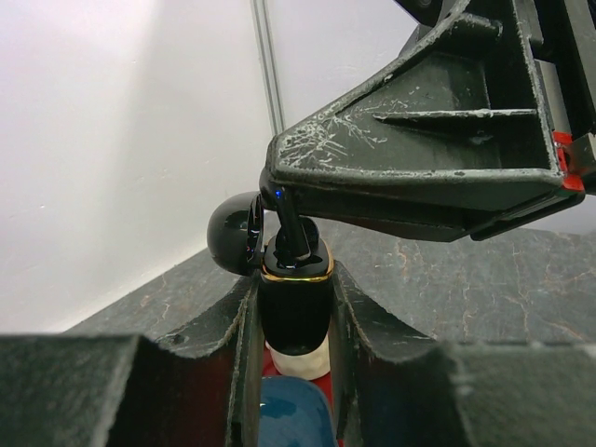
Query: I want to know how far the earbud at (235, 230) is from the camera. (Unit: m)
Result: 0.101 m
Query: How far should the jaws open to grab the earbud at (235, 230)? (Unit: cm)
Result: 1.7 cm
